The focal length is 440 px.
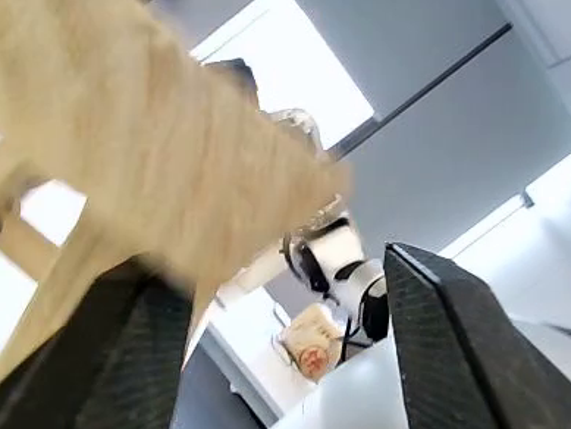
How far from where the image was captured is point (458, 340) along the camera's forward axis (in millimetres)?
63

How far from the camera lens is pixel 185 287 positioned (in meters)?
0.08

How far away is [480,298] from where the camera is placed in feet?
0.23

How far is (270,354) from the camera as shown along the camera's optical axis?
98.5 centimetres

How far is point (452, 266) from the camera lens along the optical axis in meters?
0.08

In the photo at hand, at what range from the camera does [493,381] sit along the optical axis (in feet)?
0.18

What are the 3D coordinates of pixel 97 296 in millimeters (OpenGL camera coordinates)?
(-29, -13, -71)

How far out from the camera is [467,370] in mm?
60

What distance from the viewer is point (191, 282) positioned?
0.08 m

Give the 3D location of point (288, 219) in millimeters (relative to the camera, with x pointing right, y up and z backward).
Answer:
(1, -1, -92)

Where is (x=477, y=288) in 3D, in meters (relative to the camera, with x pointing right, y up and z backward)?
(0.031, -0.012, -0.071)

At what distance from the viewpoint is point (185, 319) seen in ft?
0.27
